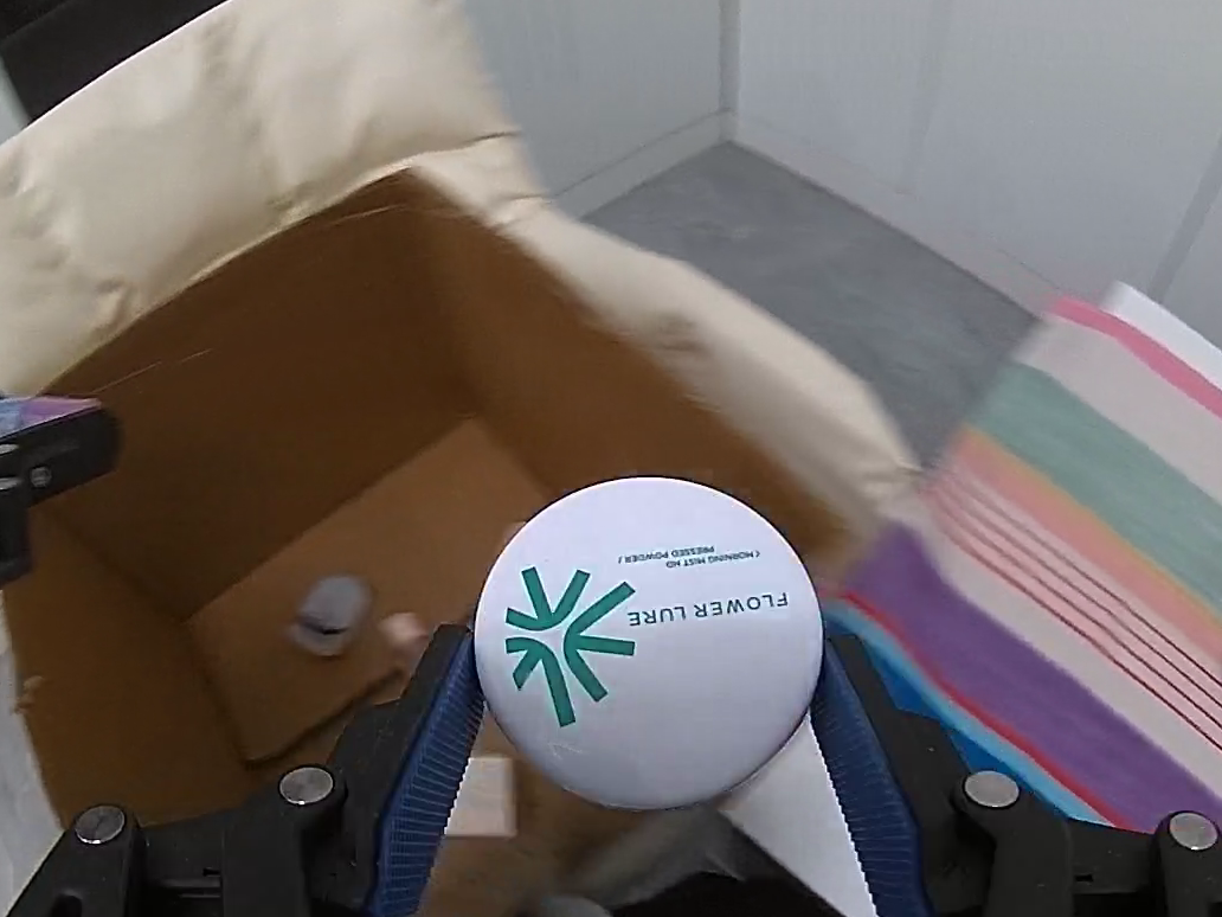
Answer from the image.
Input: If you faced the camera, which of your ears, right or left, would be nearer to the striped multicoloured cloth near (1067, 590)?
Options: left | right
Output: left
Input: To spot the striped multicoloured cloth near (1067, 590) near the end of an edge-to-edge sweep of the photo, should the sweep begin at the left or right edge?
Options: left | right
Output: left
